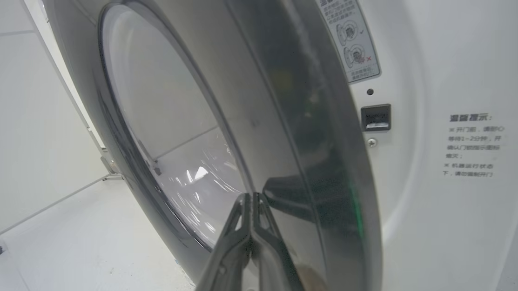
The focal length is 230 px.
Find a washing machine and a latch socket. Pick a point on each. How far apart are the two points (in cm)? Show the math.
Washing machine: at (444, 209), depth ≈ 17.3 cm
Latch socket: at (375, 117), depth ≈ 18.5 cm
Difference across the image ≈ 8.7 cm
Depth difference = 18.5 − 17.3 = 1.2 cm
Total distance = √(difference across the image² + depth difference²) = √(8.7² + 1.2²) = 8.8 cm
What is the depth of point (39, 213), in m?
1.82
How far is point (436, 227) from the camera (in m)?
0.18
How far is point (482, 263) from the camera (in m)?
0.18
